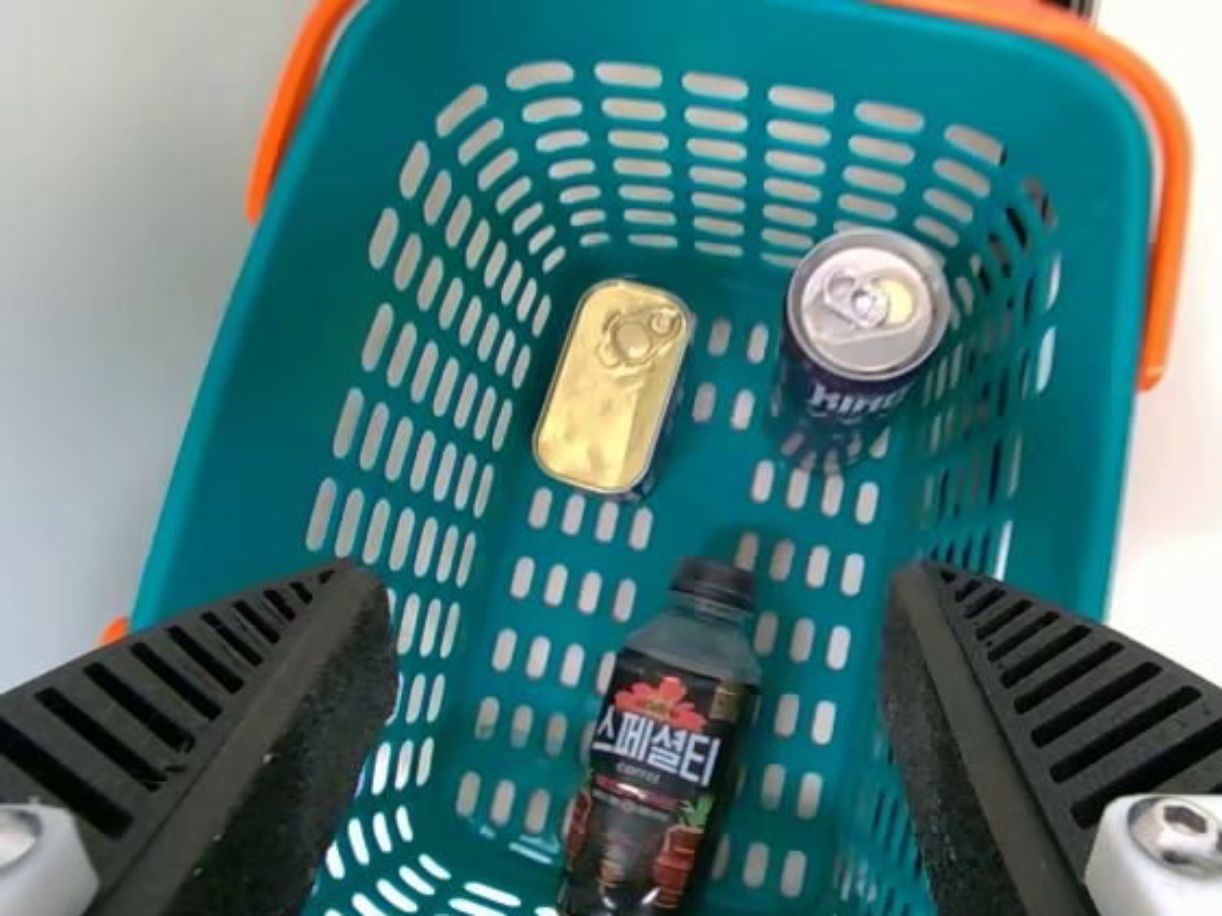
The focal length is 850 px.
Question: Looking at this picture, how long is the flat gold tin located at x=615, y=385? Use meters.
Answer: It's about 0.101 m long.

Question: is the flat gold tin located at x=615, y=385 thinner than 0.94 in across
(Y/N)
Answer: N.

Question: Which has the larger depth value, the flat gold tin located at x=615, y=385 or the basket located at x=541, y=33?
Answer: The flat gold tin is the farther one.

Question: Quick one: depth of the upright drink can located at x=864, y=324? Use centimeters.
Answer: Somewhere near 28.7 cm.

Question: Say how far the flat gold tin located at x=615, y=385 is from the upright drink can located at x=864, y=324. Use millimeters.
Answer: Around 143 mm.

